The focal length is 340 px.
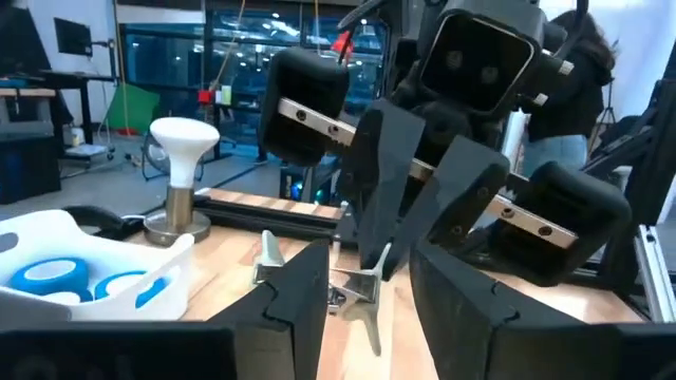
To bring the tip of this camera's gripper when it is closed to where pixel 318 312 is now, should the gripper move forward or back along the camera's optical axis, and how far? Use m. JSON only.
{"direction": "back", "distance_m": 0.027}

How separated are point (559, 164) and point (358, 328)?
0.268 meters

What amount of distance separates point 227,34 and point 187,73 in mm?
723

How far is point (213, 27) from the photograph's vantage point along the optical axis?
13.655 ft

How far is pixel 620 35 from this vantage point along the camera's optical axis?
294.1cm

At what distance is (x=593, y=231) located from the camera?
0.532ft

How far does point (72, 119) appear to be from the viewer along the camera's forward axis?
3.616 meters

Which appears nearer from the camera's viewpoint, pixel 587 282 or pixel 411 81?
pixel 411 81

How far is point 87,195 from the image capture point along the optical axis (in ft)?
9.316

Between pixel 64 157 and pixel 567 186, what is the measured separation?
14.566ft

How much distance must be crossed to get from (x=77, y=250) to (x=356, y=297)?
0.410 meters

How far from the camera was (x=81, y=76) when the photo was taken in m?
3.542

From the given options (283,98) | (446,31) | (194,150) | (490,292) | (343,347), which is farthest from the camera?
(194,150)

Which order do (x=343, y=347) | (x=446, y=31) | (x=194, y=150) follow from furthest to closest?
(x=194, y=150) > (x=343, y=347) > (x=446, y=31)

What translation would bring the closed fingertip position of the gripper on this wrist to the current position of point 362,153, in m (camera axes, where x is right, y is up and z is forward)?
(0.001, 0.039, 0.063)

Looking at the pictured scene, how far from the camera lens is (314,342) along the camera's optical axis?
0.255 feet

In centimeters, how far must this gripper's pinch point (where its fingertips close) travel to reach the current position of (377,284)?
1.1

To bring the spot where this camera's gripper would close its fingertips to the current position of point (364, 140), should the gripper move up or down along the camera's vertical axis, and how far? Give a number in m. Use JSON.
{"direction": "up", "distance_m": 0.045}

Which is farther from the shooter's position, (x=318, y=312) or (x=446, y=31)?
(x=446, y=31)

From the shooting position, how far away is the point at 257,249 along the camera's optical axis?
0.510m

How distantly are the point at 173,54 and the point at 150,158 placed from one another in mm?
1626

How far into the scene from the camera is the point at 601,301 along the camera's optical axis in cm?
46.1

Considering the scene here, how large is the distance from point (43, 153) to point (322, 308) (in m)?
3.683

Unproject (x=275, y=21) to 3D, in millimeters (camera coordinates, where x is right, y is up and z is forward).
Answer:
(-762, 2013, 3992)

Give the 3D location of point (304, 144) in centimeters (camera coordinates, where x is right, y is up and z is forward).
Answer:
(-2.2, 3.0, 21.0)

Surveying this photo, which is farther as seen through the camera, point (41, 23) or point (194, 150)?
point (41, 23)

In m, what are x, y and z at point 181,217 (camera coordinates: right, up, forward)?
(-0.243, -0.038, 0.521)
